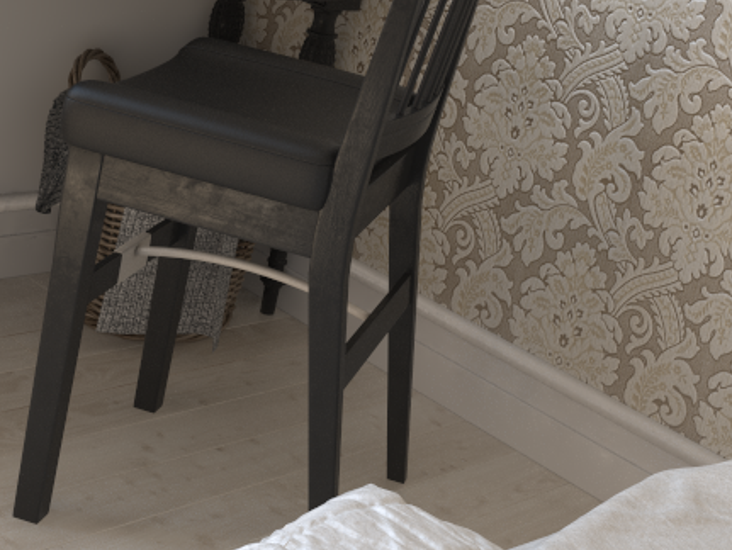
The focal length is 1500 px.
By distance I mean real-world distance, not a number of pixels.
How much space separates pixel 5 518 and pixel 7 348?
508mm

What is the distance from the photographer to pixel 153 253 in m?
2.13

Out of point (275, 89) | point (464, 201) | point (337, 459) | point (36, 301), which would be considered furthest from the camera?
point (36, 301)

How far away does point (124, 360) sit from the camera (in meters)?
2.55

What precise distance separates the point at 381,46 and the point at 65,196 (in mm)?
458

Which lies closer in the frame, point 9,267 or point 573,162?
point 573,162

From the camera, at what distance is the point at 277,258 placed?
280 centimetres

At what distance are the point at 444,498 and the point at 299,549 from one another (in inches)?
50.2

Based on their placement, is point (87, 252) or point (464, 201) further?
point (464, 201)

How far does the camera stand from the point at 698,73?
218cm

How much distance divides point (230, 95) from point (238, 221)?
0.77 ft

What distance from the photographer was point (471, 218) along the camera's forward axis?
253 centimetres

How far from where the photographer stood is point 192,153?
182 cm

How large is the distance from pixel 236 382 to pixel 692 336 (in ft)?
2.50

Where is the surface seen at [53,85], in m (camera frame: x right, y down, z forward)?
(-0.55, -0.34, 2.69)

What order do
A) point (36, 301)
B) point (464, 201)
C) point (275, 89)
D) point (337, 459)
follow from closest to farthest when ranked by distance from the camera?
point (337, 459) < point (275, 89) < point (464, 201) < point (36, 301)

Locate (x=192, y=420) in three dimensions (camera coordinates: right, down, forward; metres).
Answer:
(-0.26, 0.22, 2.40)

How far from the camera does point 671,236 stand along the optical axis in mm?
2256

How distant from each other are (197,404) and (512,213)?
1.91 feet

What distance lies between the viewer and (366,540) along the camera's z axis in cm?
107

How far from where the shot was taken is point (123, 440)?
7.56 feet

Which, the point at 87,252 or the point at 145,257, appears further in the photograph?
the point at 145,257

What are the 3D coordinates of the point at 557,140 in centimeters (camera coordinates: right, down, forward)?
(31, -21, 238)
